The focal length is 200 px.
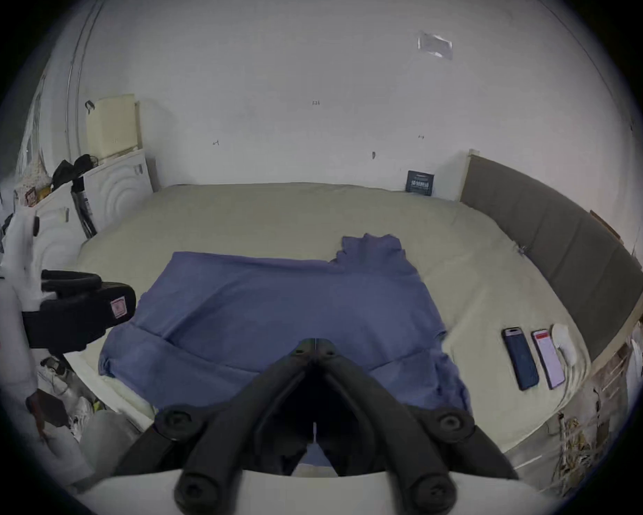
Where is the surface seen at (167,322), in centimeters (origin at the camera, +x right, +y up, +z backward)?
(-28.9, -12.3, -28.4)

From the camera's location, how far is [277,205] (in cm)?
75.5

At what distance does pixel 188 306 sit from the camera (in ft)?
1.054

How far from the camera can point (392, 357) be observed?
26.8cm

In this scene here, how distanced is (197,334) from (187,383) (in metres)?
0.095

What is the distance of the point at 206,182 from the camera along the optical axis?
1164 millimetres

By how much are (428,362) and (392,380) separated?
0.200 ft

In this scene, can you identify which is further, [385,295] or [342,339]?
[385,295]

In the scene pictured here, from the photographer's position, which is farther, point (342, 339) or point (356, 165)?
point (356, 165)

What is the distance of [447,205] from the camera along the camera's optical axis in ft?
2.866

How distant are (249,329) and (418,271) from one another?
39.5cm

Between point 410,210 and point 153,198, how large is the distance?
143.8 centimetres

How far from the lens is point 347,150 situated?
100.8cm

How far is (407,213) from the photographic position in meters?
0.741

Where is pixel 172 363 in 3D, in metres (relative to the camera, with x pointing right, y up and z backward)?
(-0.229, -0.164, -0.218)

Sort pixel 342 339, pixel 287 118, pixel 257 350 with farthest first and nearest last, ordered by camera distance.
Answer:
pixel 287 118 → pixel 342 339 → pixel 257 350

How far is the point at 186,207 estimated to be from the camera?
0.750 m

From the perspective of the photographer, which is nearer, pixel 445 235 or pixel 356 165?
pixel 445 235

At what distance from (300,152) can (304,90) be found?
0.367 metres

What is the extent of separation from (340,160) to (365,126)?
248 millimetres

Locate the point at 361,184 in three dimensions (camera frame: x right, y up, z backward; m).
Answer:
(0.239, 0.433, -1.116)

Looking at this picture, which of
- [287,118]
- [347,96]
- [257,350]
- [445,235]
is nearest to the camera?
[257,350]

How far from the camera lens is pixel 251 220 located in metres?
0.640
